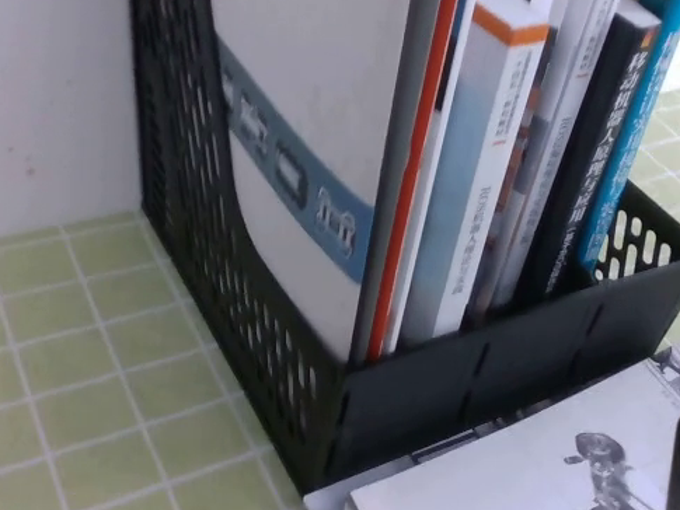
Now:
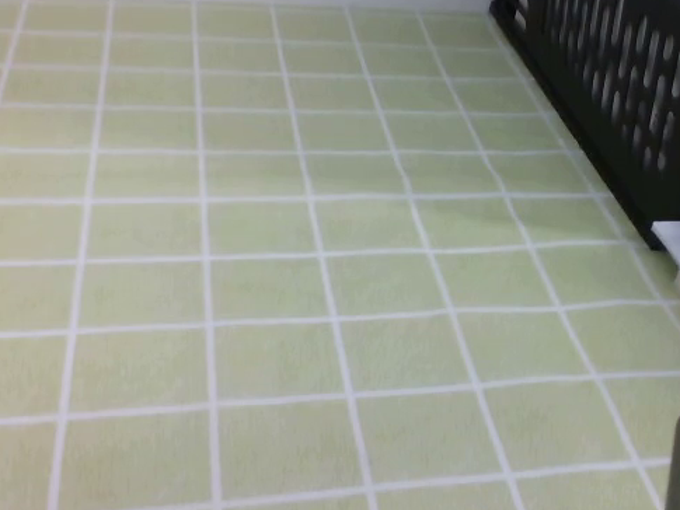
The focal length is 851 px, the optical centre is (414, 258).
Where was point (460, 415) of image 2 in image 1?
out of view
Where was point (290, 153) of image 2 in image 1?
out of view
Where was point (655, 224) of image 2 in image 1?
[305, 498]
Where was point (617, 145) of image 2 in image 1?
[268, 400]
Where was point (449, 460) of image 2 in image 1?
out of view
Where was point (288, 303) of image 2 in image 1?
out of view
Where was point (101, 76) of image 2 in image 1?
out of view
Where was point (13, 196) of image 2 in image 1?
out of view
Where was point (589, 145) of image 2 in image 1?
[247, 387]
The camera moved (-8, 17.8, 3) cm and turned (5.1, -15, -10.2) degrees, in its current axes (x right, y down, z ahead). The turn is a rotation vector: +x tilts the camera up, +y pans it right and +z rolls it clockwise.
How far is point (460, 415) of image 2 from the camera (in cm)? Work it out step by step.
Same point in image 1: out of view, so can't triangulate
Estimated depth ≈ 31.9 cm
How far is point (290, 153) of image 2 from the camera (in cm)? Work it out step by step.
Same point in image 1: out of view, so can't triangulate
Estimated depth ≈ 44.0 cm
